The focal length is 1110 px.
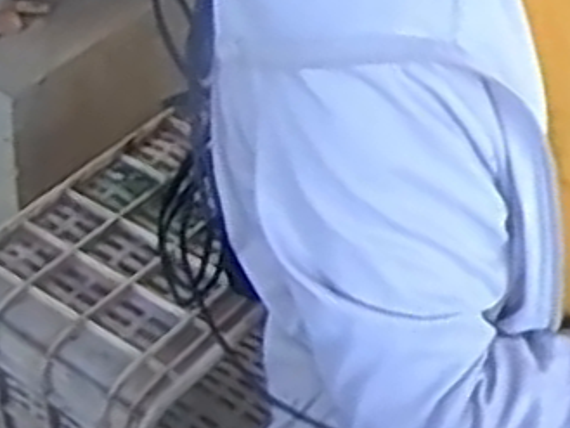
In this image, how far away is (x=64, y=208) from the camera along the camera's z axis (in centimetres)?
106.8

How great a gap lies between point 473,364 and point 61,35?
0.81 metres

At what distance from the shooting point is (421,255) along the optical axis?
2.134ft

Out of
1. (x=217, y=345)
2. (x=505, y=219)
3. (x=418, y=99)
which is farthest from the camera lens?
(x=217, y=345)

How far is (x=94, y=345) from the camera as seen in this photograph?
938 mm

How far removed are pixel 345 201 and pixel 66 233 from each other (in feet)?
1.60

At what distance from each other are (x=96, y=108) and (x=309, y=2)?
72.0 cm

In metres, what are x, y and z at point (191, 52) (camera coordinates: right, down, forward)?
(-0.063, -0.109, 0.750)

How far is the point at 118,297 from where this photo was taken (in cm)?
97.7

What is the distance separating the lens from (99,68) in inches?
51.35

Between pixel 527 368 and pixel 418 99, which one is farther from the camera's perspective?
pixel 527 368

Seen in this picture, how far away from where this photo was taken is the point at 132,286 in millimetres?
983

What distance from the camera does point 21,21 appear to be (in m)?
1.37

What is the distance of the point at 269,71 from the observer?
2.102 ft

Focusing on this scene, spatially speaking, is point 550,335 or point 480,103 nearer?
point 480,103

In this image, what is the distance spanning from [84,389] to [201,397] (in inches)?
15.17

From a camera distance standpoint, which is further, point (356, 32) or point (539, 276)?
point (539, 276)

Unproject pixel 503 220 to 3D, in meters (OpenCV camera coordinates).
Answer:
(0.124, 0.004, 0.659)

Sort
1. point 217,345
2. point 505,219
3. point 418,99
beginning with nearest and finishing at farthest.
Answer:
point 418,99, point 505,219, point 217,345

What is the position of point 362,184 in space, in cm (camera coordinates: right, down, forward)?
(4.3, -1.6, 62.6)

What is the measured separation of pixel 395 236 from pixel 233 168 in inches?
5.78

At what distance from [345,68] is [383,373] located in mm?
192

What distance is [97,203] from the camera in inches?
42.07
